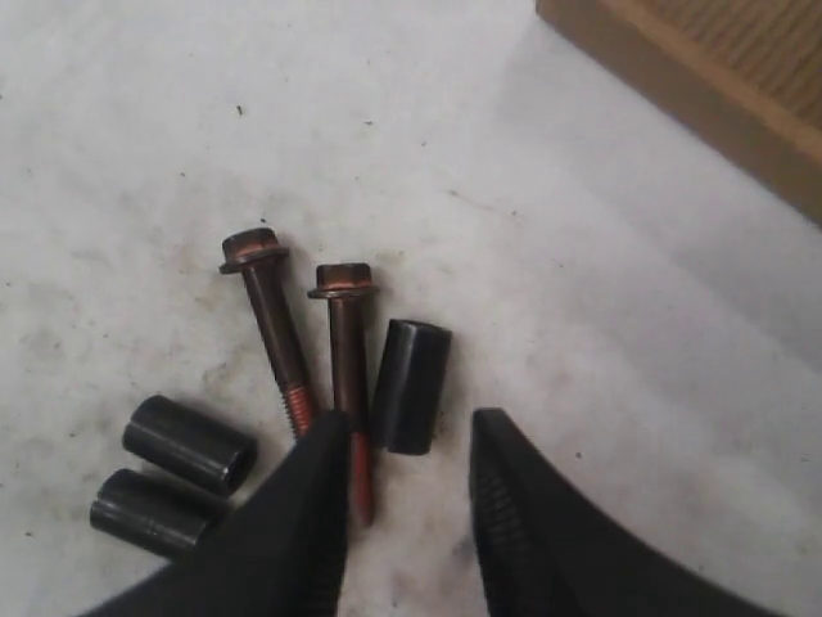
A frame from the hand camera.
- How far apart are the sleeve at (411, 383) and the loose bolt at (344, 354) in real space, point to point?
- 2.2 cm.
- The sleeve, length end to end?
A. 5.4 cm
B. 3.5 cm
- B
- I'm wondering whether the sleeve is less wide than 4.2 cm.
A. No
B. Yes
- B
